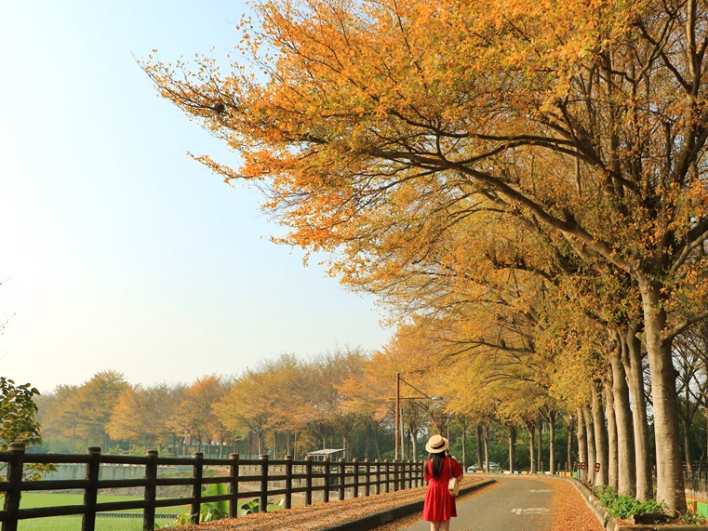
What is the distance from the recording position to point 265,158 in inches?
516

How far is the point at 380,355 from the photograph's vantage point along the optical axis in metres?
68.0

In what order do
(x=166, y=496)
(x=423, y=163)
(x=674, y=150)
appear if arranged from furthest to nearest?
(x=166, y=496), (x=674, y=150), (x=423, y=163)

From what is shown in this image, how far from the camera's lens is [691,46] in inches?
538

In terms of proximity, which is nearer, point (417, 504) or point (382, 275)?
point (382, 275)

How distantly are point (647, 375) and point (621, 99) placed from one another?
37302 millimetres

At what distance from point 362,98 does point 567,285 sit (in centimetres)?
1038

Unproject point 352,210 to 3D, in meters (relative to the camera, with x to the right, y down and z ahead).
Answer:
(-0.03, -1.05, 14.93)

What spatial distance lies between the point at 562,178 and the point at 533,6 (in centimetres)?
933

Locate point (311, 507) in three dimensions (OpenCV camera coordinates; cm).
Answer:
(-105, 598, 1920)

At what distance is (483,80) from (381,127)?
1856 mm

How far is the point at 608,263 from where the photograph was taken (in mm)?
17934

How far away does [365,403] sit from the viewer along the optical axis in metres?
72.0

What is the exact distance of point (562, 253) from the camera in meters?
20.7

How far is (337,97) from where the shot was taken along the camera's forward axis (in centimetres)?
1184

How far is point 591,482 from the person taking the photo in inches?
1492

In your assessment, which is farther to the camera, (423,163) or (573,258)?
(573,258)

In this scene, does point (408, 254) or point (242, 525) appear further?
point (408, 254)

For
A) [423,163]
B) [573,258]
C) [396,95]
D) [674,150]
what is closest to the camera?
[396,95]

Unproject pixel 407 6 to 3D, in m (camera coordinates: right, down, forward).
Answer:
(0.92, -4.39, 13.26)

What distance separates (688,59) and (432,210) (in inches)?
257

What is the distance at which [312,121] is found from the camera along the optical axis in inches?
474

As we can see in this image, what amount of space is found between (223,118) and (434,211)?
6.66m
